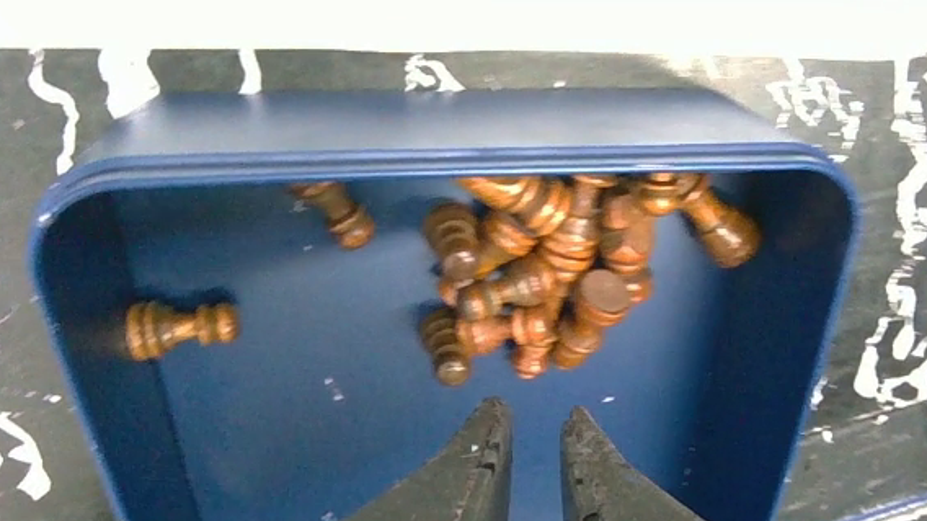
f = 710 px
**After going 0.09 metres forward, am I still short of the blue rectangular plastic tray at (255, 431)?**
No.

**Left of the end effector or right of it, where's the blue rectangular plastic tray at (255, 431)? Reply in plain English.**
Going by the photo, left.

